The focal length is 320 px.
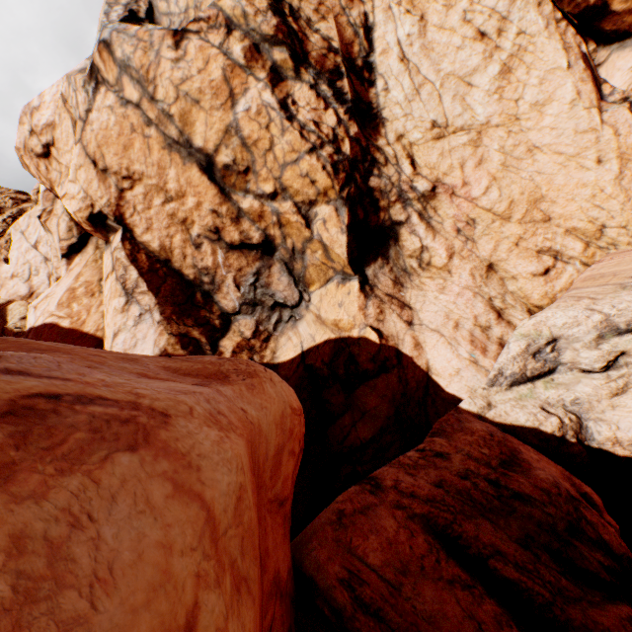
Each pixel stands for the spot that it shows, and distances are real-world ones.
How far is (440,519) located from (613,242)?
1370cm

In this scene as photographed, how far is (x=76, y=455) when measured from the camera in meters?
1.66

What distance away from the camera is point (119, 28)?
13.4 metres

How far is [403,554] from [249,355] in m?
11.2

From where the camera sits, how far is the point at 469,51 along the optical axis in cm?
1484

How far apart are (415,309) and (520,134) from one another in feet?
30.4

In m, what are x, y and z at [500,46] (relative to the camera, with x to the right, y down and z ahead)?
(8.56, -12.50, 14.68)

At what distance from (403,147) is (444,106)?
2.76m

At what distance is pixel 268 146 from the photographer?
13.6m

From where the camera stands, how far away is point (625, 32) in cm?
1423

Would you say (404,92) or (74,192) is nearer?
(404,92)

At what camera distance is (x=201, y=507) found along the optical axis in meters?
2.02

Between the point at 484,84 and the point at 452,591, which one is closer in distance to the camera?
the point at 452,591

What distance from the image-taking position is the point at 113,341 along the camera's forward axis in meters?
14.8

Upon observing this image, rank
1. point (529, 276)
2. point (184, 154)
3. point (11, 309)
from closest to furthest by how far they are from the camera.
point (529, 276)
point (184, 154)
point (11, 309)

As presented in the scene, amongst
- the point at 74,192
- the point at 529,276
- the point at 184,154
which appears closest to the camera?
the point at 529,276

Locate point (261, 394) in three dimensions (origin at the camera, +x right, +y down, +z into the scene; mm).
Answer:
(-1098, 1572, 6328)

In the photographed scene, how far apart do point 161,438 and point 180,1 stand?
19353 millimetres

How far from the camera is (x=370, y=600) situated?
18.7 ft

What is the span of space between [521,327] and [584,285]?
107 inches

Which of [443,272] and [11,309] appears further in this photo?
[11,309]

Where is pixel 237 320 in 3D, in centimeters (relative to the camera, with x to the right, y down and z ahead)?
(-420, 24, 1691)

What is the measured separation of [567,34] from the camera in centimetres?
1448
